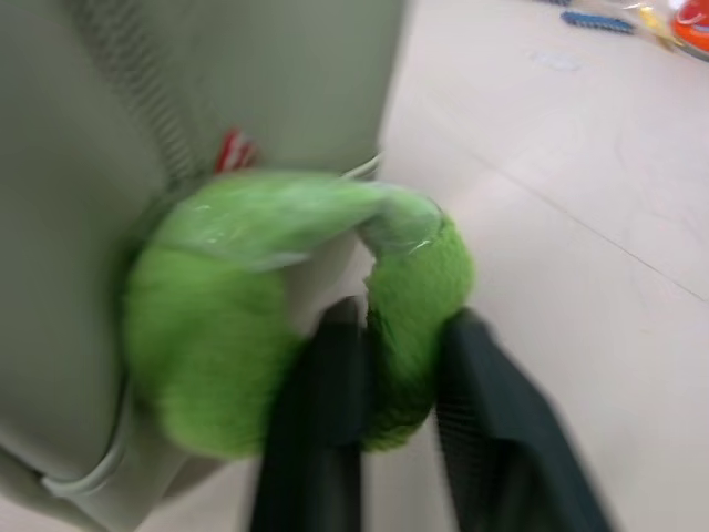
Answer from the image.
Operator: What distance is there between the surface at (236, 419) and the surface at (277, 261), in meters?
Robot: 0.026 m
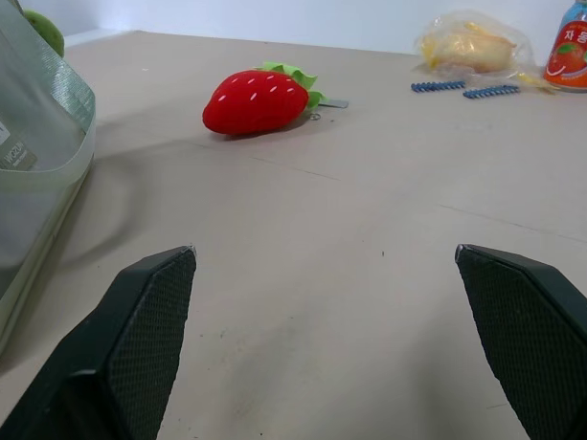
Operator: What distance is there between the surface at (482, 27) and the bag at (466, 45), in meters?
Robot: 0.045 m
